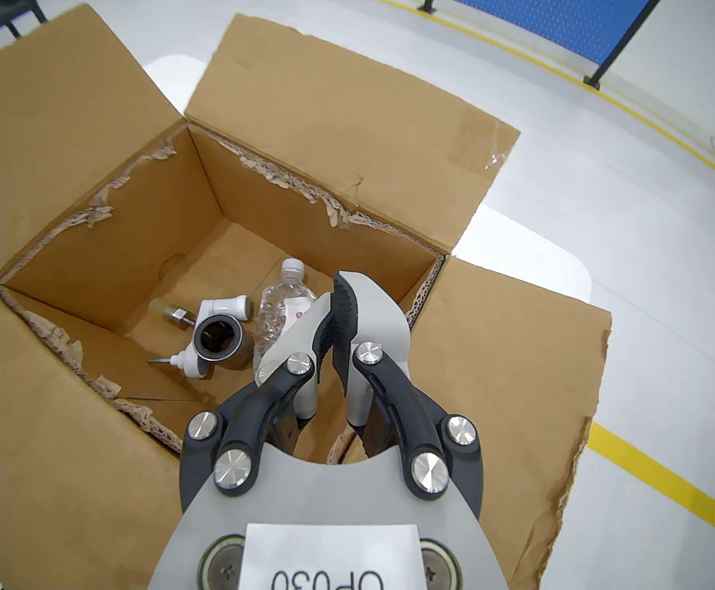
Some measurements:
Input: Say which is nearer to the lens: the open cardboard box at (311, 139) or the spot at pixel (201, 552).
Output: The spot at pixel (201, 552).
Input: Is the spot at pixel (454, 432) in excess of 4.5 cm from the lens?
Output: Yes.
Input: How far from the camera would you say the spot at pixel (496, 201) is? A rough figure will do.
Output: 129 cm.
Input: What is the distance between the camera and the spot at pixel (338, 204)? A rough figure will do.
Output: 25 cm.
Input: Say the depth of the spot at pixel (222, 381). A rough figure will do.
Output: 32 cm.
